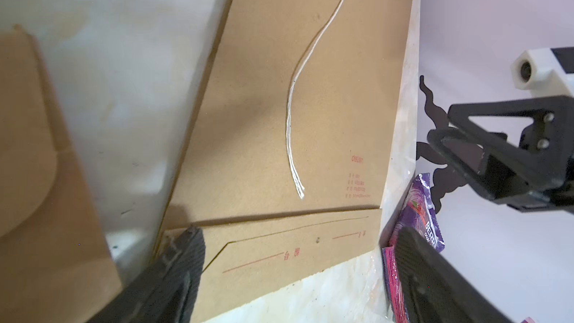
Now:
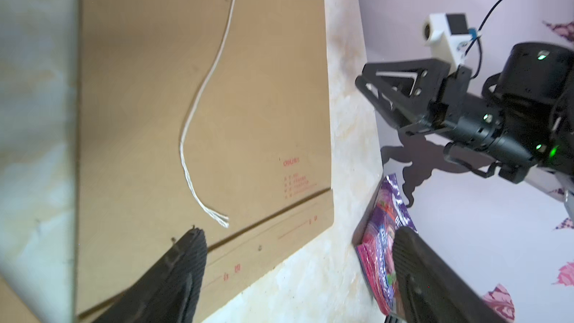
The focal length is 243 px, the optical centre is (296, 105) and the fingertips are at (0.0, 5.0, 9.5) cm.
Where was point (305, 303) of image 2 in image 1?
[326, 307]
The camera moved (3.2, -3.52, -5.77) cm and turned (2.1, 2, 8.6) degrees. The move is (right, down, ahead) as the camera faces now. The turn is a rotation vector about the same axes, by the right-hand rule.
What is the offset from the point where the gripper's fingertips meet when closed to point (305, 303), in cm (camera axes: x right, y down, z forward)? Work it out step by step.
Match in image 1: (326, 307)
Lens distortion: small
Corrected for the turn = (326, 307) rotated by (-2.1, -2, -8.6) degrees = (350, 315)
Disparity in x = 350 - 305 = 45 px
Pixels from centre = 350 - 296 = 54 px
Depth = (focal length * move right - pixels from centre * move ahead) / disparity = (243 * 3.2 - 54 * (-5.77)) / 45 = (777.6 - (-311.58)) / 45 = 1089.18 / 45 = 24.2 cm
Right of the camera: about 0.9 cm
Down from the camera: about 18.4 cm
Offset = (right, down, depth) - fingertips = (0.9, 18.4, 24.2) - (0.0, 5.0, 9.5) = (0.9, 13.4, 14.7) cm
If I closed now, would that point be between the fingertips? no
